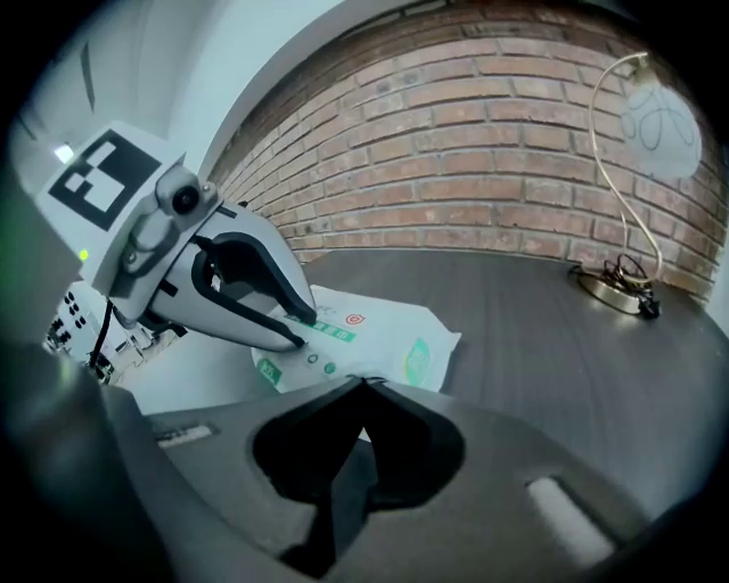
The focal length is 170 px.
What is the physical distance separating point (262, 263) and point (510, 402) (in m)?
0.22

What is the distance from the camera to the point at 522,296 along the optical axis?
0.20m

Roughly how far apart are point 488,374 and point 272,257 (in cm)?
19.9

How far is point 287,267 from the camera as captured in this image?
118mm

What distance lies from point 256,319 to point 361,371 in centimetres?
8.2

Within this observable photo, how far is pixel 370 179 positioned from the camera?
0.43m

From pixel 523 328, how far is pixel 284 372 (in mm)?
250

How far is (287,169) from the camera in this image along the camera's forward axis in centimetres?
55.2

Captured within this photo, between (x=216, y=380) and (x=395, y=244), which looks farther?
(x=395, y=244)

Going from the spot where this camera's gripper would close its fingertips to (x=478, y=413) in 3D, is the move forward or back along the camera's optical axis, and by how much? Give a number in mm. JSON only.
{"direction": "back", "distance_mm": 53}

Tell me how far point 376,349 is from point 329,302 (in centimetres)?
7.2

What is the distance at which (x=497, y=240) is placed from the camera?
1.121 feet

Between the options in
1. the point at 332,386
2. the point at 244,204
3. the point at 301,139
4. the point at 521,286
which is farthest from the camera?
the point at 244,204

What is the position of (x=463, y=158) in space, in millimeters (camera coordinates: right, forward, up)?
(216, 296, 298)

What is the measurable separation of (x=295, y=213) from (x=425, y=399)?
0.75m

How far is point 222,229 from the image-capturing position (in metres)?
0.10

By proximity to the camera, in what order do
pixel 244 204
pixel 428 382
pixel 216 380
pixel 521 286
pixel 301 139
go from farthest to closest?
pixel 244 204
pixel 301 139
pixel 521 286
pixel 216 380
pixel 428 382

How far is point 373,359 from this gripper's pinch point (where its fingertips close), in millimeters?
22

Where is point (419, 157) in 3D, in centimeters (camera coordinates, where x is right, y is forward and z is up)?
(12.9, 34.2, 32.4)

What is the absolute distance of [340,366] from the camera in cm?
12.3

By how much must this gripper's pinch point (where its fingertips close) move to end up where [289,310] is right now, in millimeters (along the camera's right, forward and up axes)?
(-47, 9, 40)

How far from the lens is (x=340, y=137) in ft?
1.32

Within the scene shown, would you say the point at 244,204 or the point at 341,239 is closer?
the point at 341,239

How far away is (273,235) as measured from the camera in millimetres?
119

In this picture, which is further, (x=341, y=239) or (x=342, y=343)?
(x=341, y=239)

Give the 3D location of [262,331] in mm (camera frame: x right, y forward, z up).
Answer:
(-67, 99, -26)

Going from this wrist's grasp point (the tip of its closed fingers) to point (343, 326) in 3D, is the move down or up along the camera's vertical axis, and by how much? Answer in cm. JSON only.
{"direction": "up", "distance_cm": 2.4}
